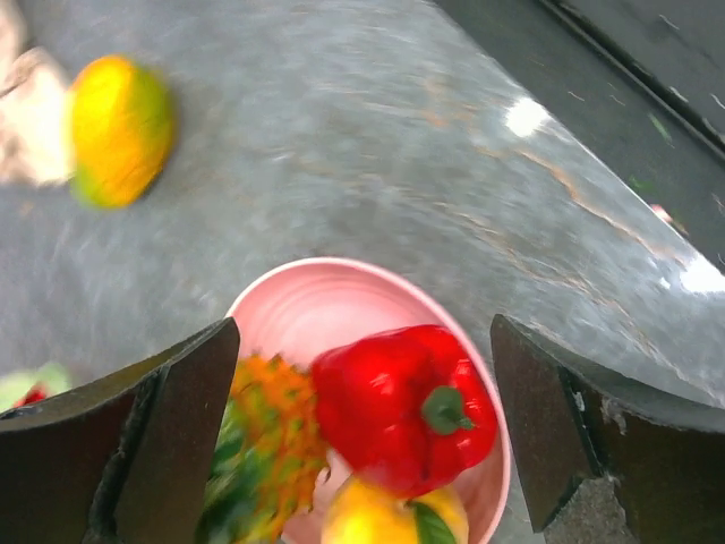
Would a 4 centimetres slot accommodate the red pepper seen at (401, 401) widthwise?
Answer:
No.
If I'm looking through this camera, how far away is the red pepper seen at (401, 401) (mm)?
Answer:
The depth is 192 millimetres.
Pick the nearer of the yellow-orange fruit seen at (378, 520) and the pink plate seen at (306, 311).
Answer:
The nearer one is the yellow-orange fruit.
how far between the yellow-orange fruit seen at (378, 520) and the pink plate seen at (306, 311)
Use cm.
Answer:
It comes to 12.8 centimetres.
